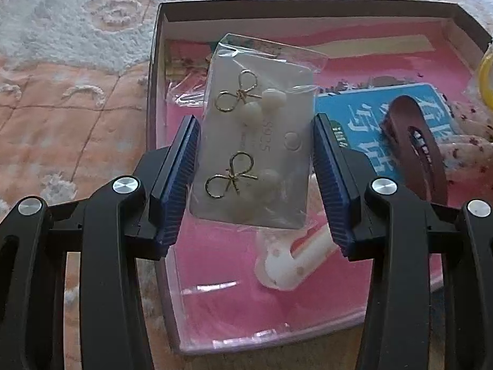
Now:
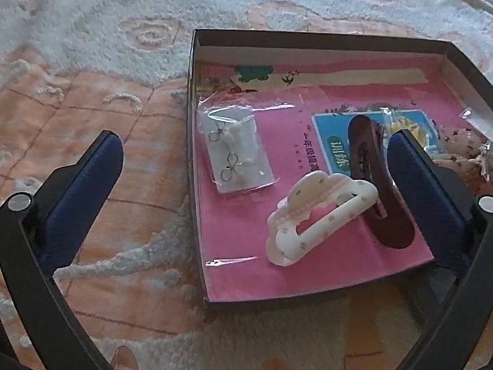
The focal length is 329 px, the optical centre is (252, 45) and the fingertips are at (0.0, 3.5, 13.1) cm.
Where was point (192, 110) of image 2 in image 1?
[158, 101]
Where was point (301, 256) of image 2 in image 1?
[298, 282]
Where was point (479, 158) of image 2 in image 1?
out of view
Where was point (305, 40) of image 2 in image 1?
[290, 8]
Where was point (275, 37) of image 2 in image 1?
[255, 6]
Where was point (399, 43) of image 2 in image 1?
[398, 7]
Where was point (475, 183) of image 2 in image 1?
out of view
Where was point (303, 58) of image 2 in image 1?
[290, 29]
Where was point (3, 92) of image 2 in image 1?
out of view
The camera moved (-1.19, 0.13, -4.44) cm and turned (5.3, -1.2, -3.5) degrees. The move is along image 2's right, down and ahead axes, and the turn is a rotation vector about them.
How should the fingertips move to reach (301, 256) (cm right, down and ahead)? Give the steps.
In image 1: (298, 282)
Lens distortion: too large to triangulate
Depth ≈ 14.6 cm
Right of the camera ≈ 2.5 cm
Down from the camera ≈ 11.1 cm
Offset = (right, down, depth) − fingertips = (2.5, 11.1, 14.6) − (0.0, 3.5, 13.1) = (2.5, 7.6, 1.5) cm
Between the fingers? no
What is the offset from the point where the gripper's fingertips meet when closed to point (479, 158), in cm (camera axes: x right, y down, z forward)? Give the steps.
In image 1: out of view, so can't triangulate
Depth ≈ 20.6 cm
Right of the camera ≈ 18.2 cm
Down from the camera ≈ 9.1 cm
Offset = (right, down, depth) − fingertips = (18.2, 9.1, 20.6) − (0.0, 3.5, 13.1) = (18.2, 5.6, 7.5) cm
Between the fingers? no
